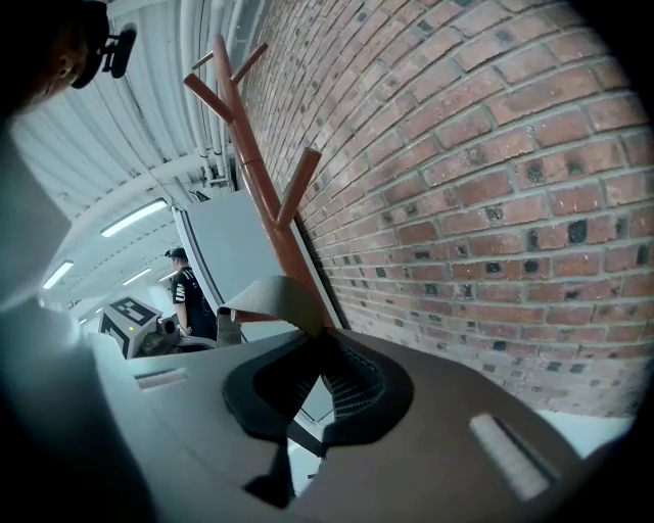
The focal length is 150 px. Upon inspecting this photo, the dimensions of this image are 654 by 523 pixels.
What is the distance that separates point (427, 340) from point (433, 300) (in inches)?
7.93

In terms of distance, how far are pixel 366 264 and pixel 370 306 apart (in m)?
0.241

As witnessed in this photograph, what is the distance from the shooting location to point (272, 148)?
0.797 metres

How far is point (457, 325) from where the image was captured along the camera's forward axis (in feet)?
1.159

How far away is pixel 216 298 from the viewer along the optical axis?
58.8cm

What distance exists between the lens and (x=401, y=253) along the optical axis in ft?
1.437

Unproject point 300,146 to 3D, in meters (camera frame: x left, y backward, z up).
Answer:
(0.113, -0.583, 0.488)

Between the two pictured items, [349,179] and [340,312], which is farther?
[340,312]

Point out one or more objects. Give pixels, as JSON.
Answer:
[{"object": "person", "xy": [189, 291]}, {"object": "strap", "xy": [274, 295]}]

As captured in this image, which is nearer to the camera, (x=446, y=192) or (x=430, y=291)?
(x=446, y=192)

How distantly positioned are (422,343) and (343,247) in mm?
515

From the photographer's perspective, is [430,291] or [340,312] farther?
[340,312]

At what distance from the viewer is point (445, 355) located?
42.2 cm

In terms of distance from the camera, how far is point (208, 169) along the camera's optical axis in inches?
61.03

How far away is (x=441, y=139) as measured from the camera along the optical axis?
0.218 meters

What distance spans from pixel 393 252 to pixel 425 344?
1.287 ft

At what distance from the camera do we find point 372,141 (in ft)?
1.122

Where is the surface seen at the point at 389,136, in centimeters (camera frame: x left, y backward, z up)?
(-15.3, -30.0, 29.5)
